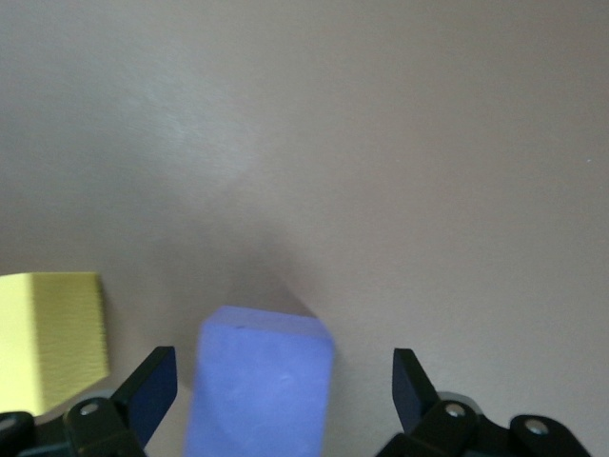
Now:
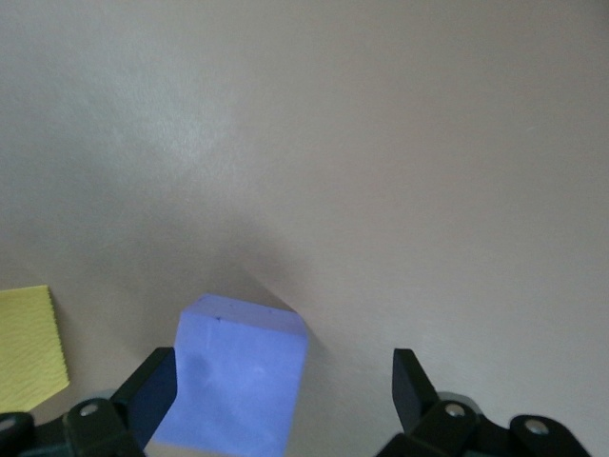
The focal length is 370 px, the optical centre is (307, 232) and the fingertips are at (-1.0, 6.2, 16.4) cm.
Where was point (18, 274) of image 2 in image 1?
[73, 258]
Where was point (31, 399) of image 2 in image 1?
[76, 384]
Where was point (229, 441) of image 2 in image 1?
[263, 449]
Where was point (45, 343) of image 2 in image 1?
[90, 330]
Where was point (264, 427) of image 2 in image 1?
[297, 436]
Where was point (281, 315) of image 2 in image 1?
[303, 322]
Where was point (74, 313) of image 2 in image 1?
[119, 304]
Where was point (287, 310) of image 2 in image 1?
[309, 317]
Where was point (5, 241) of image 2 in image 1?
[62, 225]
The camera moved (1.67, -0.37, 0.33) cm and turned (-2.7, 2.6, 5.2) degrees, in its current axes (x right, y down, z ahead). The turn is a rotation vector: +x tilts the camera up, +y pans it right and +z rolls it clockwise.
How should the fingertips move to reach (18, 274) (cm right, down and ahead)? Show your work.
Match in image 1: (73, 258)
Lens distortion: small
With the camera's turn undone = (73, 258) rotated by (2.7, -2.6, -5.2) degrees = (52, 263)
Parallax in x = 52 - 18 = 34 px
Pixels from centre = 52 - 307 = -255 px
Depth = (focal length * move right - pixels from centre * move ahead) / parallax = (370 * 1.67 - (-255) * 0.33) / 34 = (617.9 - (-84.15)) / 34 = 702.05 / 34 = 20.6 cm
Right of the camera: about -16.3 cm
Down from the camera: about 2.4 cm
Offset = (right, down, depth) - fingertips = (-16.3, 2.4, 20.6) - (-1.0, 6.2, 16.4) = (-15.3, -3.8, 4.2) cm
Would the fingertips close on that exact spot? no
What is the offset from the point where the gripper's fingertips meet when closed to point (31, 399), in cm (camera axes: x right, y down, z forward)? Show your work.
Match in image 1: (76, 384)
Lens distortion: small
With the camera's turn undone = (76, 384) rotated by (2.7, -2.6, -5.2) degrees = (71, 389)
Parallax in x = 71 - 31 = 40 px
Pixels from centre = 71 - 307 = -236 px
Depth = (focal length * move right - pixels from centre * move ahead) / parallax = (370 * 1.67 - (-236) * 0.33) / 40 = (617.9 - (-77.88)) / 40 = 695.78 / 40 = 17.4 cm
Right of the camera = (x - centre x) * depth / focal length = (31 - 307) * 17.4 / 370 = -13.0 cm
Down from the camera = (y - centre y) * depth / focal length = (399 - 232) * 17.4 / 370 = 7.9 cm
Offset = (right, down, depth) - fingertips = (-13.0, 7.9, 17.4) - (-1.0, 6.2, 16.4) = (-12.0, 1.7, 1.0) cm
Would the fingertips close on that exact spot? no
